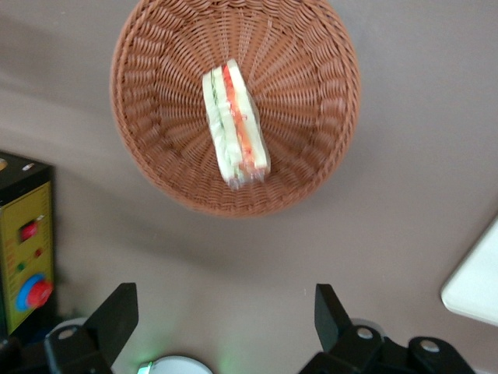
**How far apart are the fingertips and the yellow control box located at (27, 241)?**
0.428 m.

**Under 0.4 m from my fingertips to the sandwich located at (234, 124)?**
Yes.

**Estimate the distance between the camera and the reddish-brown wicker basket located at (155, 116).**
0.410 m.

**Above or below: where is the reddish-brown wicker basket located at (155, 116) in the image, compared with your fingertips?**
Above.

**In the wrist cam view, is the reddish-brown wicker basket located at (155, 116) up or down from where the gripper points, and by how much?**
0.111 m up.

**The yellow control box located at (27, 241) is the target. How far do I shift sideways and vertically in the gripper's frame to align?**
0.319 m left, then 0.070 m down.

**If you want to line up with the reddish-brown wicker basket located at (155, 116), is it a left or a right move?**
Left.

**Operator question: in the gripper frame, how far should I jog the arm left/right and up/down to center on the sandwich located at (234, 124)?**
0.004 m left, then 0.096 m up.

